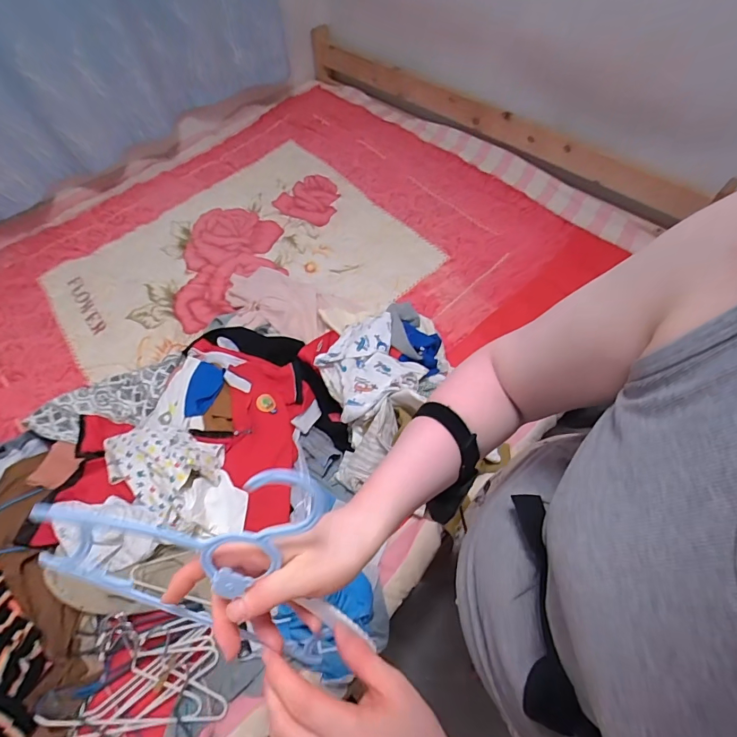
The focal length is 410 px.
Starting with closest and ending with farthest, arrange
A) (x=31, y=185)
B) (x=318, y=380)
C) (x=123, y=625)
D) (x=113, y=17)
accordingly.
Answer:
(x=123, y=625) < (x=318, y=380) < (x=113, y=17) < (x=31, y=185)

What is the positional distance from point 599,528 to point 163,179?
6.106 feet

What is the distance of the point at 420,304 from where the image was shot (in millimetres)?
1274

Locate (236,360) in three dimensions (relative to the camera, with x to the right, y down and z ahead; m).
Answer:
(-0.347, -0.020, 1.080)

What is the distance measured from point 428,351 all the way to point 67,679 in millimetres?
999

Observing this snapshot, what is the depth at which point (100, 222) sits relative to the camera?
1541 mm

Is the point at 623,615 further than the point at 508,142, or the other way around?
the point at 508,142

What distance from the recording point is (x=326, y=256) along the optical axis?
1.409 metres

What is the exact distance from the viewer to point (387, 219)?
145.5 centimetres

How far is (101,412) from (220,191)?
92.7 centimetres

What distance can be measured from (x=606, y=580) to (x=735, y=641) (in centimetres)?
5.9

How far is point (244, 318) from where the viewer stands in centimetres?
119.8

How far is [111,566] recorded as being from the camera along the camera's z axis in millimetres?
851

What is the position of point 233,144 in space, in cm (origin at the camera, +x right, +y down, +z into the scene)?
(-56.6, -94.0, 172.6)

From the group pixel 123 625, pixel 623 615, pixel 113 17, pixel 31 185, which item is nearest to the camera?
pixel 623 615

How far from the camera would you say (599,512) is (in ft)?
0.846

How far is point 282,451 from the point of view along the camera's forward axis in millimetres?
973

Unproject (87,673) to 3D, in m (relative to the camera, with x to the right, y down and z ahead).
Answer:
(-0.546, 0.592, 0.801)

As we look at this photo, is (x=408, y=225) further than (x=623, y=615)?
Yes

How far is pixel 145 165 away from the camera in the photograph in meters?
1.642

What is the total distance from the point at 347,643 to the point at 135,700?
2.517 feet

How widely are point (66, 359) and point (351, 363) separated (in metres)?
0.900

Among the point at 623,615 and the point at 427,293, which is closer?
the point at 623,615
